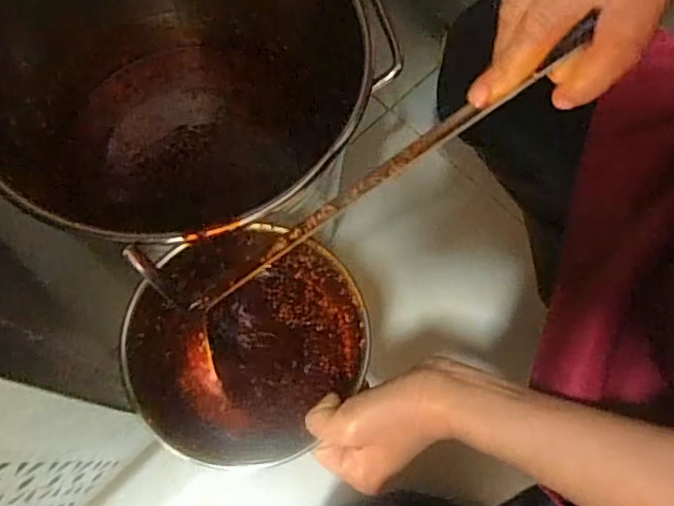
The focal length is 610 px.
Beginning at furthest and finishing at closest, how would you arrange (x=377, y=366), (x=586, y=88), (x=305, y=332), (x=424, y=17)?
(x=424, y=17) > (x=377, y=366) > (x=305, y=332) > (x=586, y=88)

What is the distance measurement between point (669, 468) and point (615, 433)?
0.029 metres

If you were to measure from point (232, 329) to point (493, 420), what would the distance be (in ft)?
0.597

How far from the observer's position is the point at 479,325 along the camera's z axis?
71.6 centimetres

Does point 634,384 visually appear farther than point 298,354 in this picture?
No

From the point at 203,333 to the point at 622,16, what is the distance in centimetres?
26.5

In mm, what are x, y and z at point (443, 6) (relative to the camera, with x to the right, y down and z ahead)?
(138, -321, 796)

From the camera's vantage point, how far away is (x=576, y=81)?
0.270m

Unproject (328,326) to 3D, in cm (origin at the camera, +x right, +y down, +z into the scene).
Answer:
(-0.7, 5.7, 47.4)

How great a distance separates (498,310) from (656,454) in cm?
41.2

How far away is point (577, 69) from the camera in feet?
0.876

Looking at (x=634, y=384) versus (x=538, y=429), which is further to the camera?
(x=634, y=384)

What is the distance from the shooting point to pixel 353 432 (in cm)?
35.7

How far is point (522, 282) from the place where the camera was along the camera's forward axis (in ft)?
2.372

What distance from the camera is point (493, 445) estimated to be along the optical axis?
34.0cm

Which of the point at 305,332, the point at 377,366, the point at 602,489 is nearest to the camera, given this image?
the point at 602,489

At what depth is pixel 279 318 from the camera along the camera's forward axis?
46.5cm

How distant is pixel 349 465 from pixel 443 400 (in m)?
0.072

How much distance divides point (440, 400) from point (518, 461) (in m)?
0.054

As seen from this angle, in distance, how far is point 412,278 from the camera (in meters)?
0.733

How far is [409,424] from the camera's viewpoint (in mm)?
357

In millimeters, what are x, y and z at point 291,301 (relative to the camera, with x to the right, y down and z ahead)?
(-35, 37, 474)

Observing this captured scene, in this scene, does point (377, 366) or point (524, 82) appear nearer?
point (524, 82)
